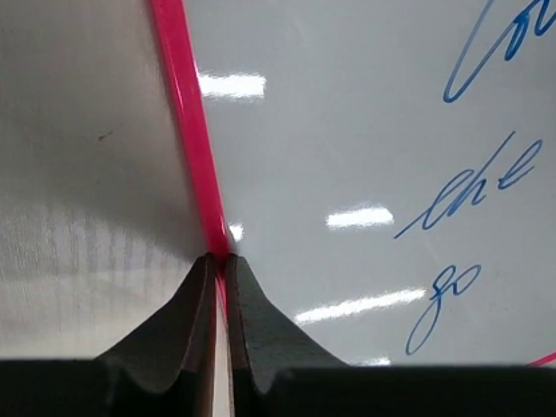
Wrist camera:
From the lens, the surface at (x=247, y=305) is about 10.3 cm away.
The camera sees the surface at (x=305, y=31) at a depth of 11.6 cm.
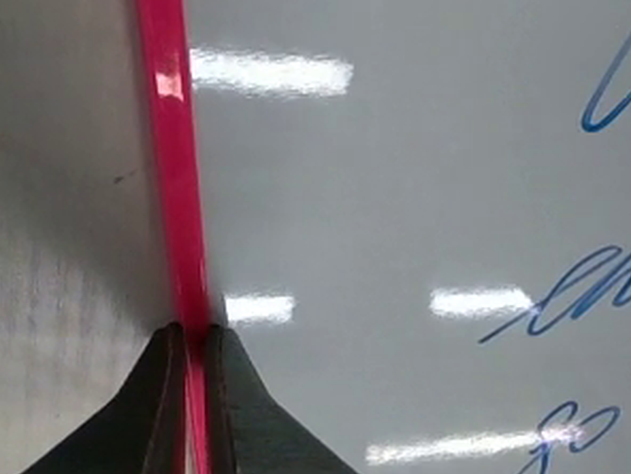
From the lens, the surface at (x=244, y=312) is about 15.2 cm away.
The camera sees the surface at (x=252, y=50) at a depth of 12.3 cm.
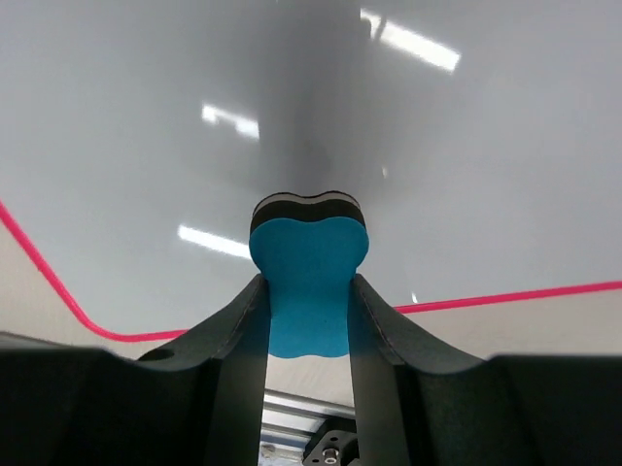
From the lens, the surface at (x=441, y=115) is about 16.2 cm away.
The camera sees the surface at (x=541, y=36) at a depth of 14.5 cm.
